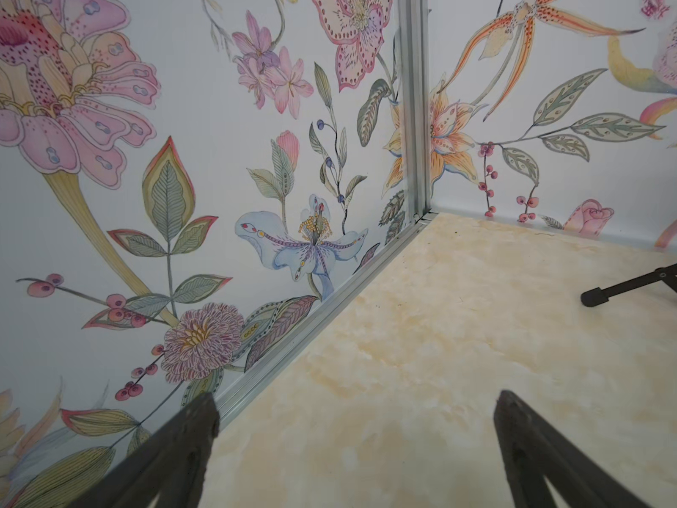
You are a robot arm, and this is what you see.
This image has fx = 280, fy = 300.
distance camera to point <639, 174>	35.1 centimetres.
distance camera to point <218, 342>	34.5 centimetres.
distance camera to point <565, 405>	22.4 centimetres.
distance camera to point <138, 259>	26.8 centimetres.
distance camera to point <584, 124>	36.3 centimetres.
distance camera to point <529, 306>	30.9 centimetres.
